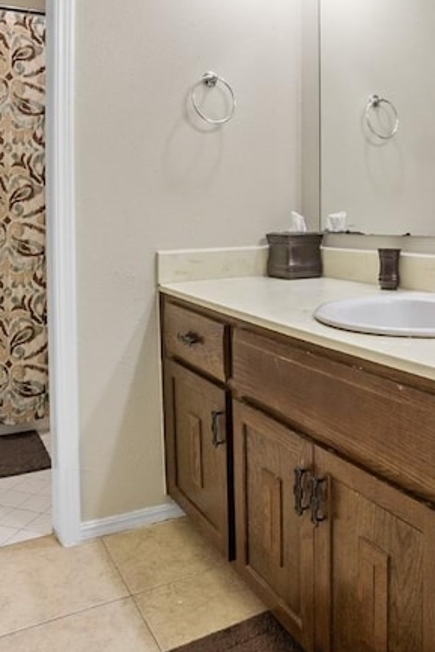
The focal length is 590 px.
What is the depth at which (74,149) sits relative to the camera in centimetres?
187

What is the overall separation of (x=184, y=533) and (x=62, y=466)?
466 mm

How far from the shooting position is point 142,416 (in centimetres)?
214

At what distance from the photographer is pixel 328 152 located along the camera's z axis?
6.86 feet

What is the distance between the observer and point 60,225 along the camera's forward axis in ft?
6.22

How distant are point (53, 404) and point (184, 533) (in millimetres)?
614

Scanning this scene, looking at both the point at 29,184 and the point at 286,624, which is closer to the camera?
the point at 286,624

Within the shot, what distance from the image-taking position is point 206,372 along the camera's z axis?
5.74 ft

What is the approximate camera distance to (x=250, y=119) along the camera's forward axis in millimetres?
2119

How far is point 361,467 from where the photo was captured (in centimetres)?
114

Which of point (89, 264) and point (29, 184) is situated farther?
point (29, 184)

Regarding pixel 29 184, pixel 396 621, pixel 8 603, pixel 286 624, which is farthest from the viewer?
pixel 29 184

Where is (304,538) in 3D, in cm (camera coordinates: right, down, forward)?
(19, 43, 136)

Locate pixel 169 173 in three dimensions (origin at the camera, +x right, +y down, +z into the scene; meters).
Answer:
(-0.16, -0.54, 2.02)

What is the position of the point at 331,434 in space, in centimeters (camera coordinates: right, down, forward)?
(23, 20, 122)

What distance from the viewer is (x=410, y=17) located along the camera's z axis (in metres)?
1.68

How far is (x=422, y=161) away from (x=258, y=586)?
4.09ft

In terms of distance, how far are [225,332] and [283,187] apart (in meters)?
0.87

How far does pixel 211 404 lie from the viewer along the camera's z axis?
5.68ft

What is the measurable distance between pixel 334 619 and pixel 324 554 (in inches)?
4.8

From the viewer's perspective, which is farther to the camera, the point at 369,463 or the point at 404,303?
the point at 404,303

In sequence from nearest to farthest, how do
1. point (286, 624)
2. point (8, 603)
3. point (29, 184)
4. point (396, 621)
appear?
point (396, 621) → point (286, 624) → point (8, 603) → point (29, 184)

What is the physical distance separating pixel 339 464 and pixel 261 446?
323mm
